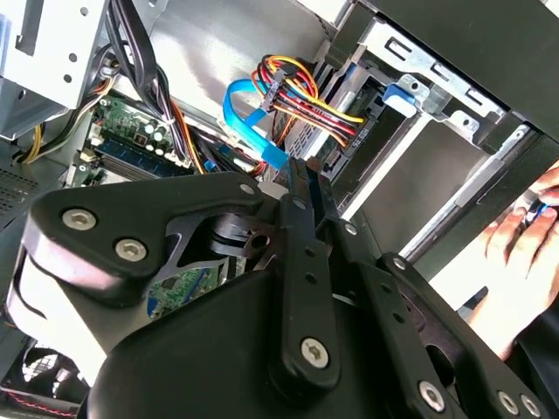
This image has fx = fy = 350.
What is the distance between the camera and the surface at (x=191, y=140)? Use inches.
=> 10.6 in
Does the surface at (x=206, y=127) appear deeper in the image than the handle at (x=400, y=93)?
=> yes
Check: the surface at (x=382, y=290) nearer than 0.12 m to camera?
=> yes
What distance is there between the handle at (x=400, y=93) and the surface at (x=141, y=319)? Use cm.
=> 15.4 cm
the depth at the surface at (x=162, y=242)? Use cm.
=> 7.8 cm
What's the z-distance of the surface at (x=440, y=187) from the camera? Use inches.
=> 9.2 in
